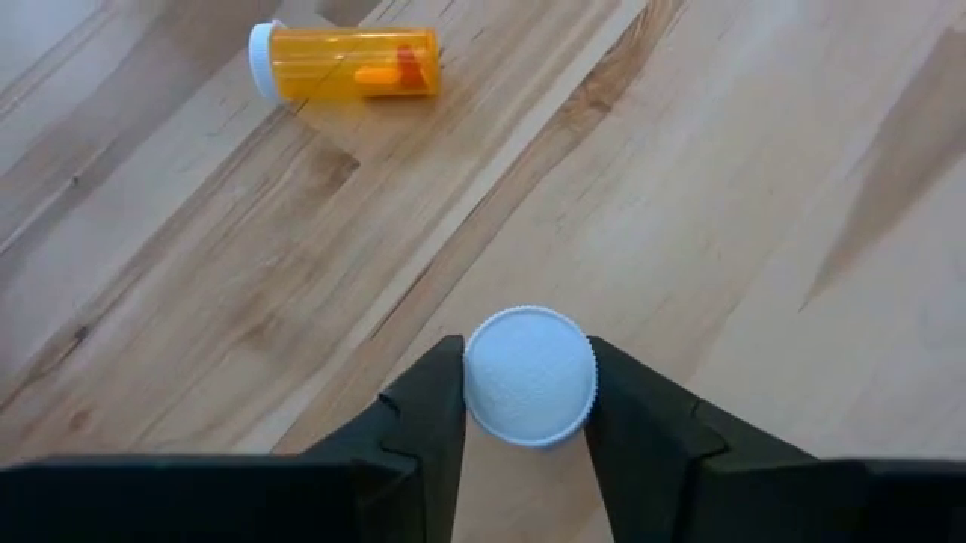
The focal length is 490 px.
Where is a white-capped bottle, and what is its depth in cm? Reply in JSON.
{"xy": [527, 376], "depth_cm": 8.9}
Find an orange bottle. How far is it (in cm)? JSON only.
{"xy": [346, 64], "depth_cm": 17.1}
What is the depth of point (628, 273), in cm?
16.4
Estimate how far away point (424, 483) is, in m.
0.057
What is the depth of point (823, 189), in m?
0.167
